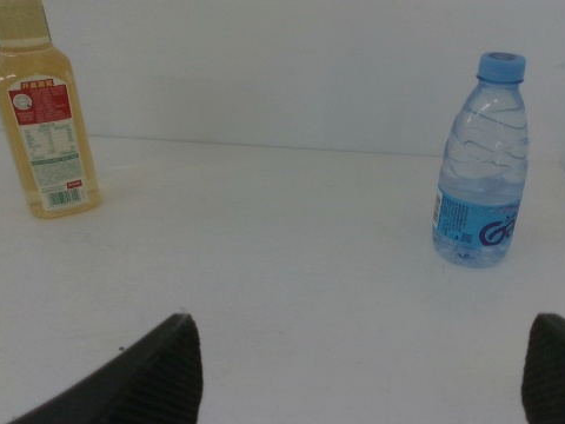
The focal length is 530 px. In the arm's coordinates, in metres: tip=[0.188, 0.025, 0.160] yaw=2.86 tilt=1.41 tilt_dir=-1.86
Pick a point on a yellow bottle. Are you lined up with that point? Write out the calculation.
Yellow bottle: pixel (45, 118)
Where the gripper would land, going straight down: below the image
Gap right in the image ≈ -0.239 m
Gap up in the image ≈ 0.326 m
Image right, in the arm's axes = (cos(yaw), sin(yaw)) = (cos(2.86), sin(2.86)) = (-0.961, 0.278)
Image up, in the arm's axes = (-sin(yaw), cos(yaw)) = (-0.278, -0.961)
Move = gap right × image right + gap up × image up = -0.239 × (-0.961, 0.278) + 0.326 × (-0.278, -0.961) = (0.139, -0.380) m
Goal = tip + move = (0.188, 0.025) + (0.139, -0.380) = (0.327, -0.355) m
Distance to move = √(0.139² + (-0.380)²) = 0.405 m
Lined up (within 0.02 m)? 0.405 ≥ 0.02, so no
